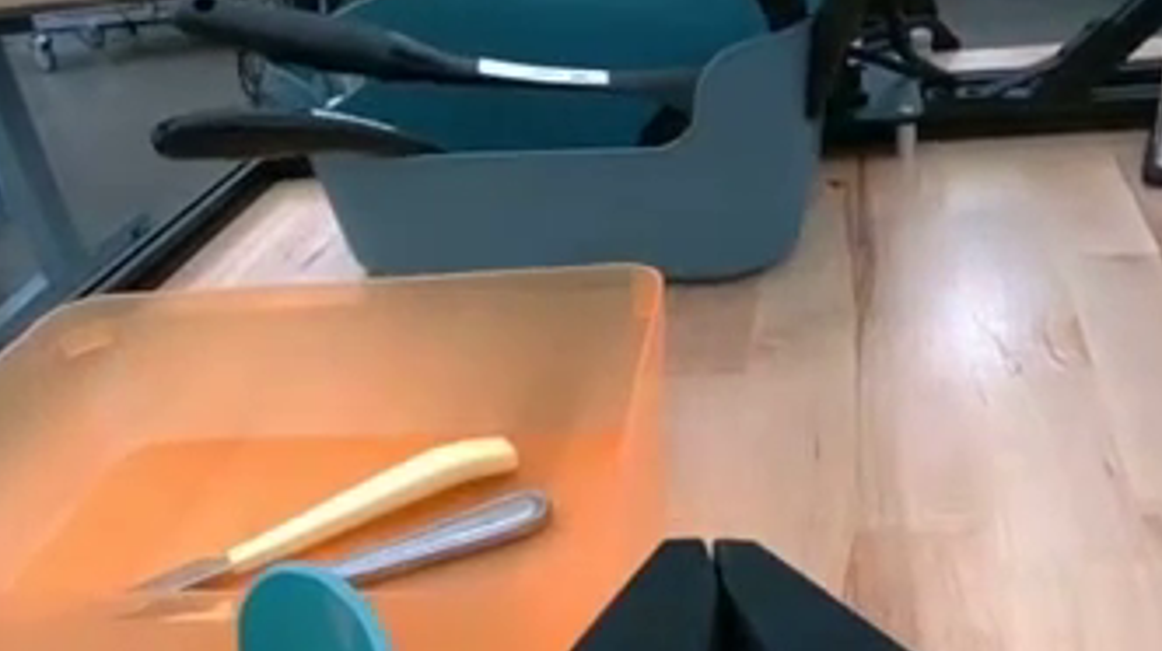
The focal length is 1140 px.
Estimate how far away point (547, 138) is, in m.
0.614
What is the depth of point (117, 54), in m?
5.323
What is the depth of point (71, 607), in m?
0.292
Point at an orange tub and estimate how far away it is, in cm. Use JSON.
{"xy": [176, 411], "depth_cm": 48.5}
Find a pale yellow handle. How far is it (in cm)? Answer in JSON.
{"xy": [442, 467], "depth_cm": 42.8}
